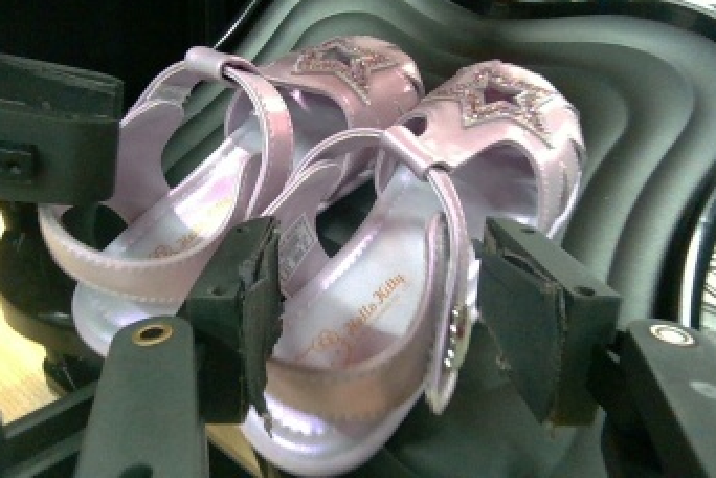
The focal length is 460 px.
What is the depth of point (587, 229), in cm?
17.9
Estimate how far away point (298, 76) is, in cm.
19.3
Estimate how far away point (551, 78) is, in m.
0.225
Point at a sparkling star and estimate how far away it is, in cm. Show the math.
Position in the image: (493, 95)
Opposite edges: (435, 91), (543, 103)
Apparent span = √((543 − 435)² + (103 − 91)²) = 109 px
Real span ≈ 4.0 cm
Depth = focal length × real span ÷ apparent span = 460 × 4.0 ÷ 109 = 16.9 cm
